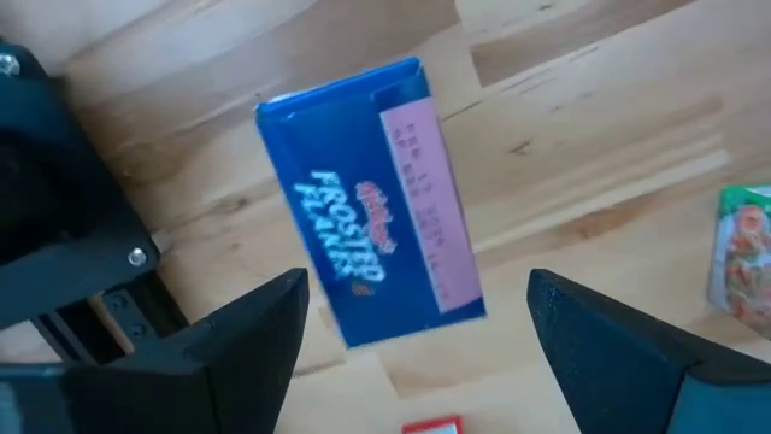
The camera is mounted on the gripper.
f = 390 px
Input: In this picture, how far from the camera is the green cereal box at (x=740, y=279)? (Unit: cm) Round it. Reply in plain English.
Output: It's roughly 21 cm from the lens.
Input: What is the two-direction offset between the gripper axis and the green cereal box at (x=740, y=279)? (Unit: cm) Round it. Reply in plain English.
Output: To line the gripper up with the green cereal box at (x=740, y=279) in its own frame, it should move 18 cm to the right and 5 cm down.
